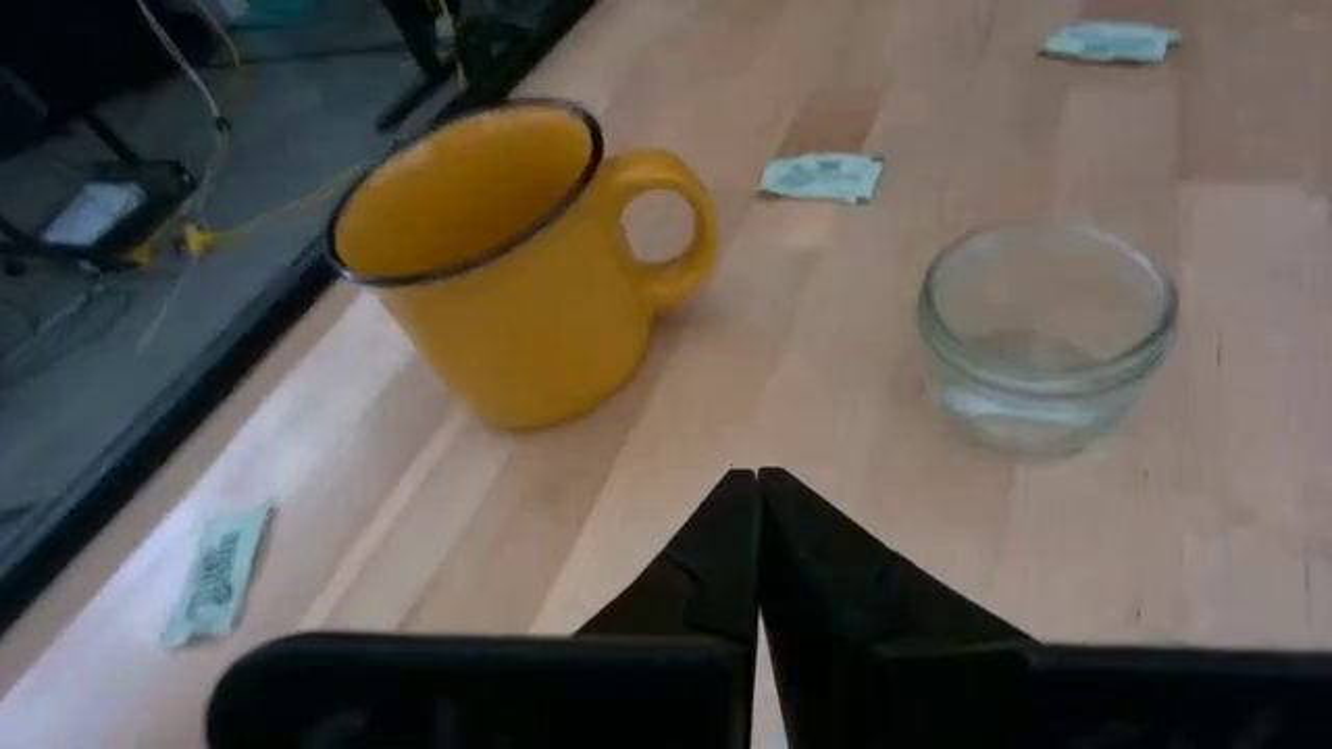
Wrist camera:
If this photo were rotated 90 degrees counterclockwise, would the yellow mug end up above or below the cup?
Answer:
below
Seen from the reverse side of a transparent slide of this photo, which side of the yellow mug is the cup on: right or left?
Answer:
left
